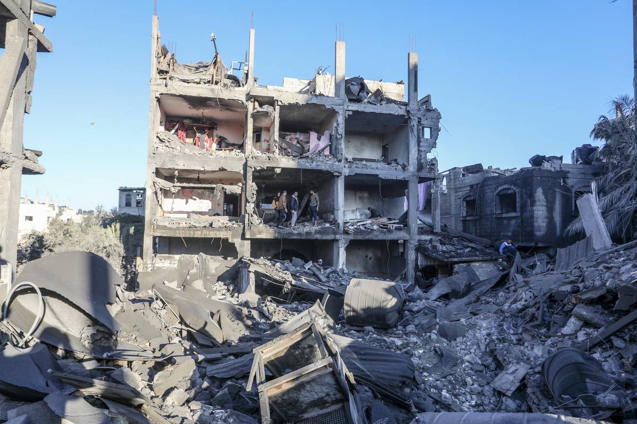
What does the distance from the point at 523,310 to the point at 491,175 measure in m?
15.0

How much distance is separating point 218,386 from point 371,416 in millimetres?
2338

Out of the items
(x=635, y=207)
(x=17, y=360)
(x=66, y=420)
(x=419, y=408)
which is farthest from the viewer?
(x=635, y=207)

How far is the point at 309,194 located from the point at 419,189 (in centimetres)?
828

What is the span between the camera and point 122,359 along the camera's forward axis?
591 centimetres

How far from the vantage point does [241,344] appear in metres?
7.92

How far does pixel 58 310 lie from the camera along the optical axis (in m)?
6.08

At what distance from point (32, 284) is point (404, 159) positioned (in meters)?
18.4

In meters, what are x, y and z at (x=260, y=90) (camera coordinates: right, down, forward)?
(-2.86, -5.97, 19.28)

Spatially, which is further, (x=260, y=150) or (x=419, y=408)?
(x=260, y=150)

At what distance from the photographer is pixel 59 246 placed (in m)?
21.4

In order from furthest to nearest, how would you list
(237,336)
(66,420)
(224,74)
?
(224,74) → (237,336) → (66,420)

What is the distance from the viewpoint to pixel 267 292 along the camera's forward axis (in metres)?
15.5

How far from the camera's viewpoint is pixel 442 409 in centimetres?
668

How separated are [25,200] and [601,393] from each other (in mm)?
49347

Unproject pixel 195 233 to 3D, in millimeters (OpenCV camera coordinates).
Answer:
(-5681, 990, 18047)

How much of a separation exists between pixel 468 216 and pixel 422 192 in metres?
3.21

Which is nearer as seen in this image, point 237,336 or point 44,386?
point 44,386

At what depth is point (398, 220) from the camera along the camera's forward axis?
21.3 metres

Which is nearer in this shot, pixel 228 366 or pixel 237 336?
pixel 228 366

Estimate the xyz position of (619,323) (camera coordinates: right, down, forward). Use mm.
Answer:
(5370, 1992, 6988)

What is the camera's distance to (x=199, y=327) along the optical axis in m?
8.18

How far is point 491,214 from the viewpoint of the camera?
74.3ft
